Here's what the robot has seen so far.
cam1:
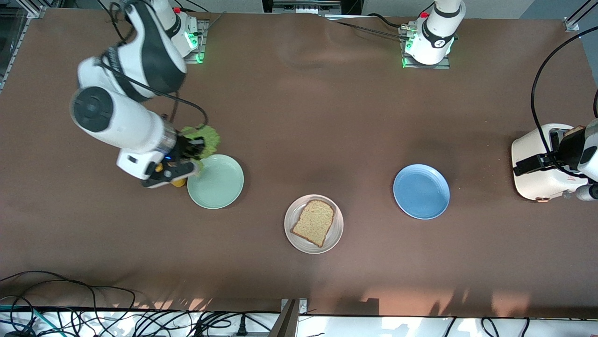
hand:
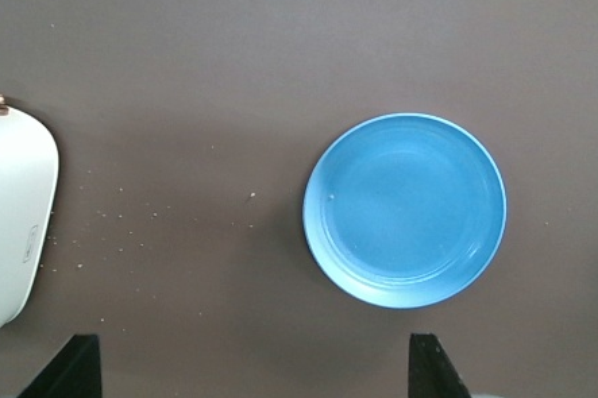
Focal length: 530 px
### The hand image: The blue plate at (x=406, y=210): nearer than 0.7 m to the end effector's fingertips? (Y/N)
Y

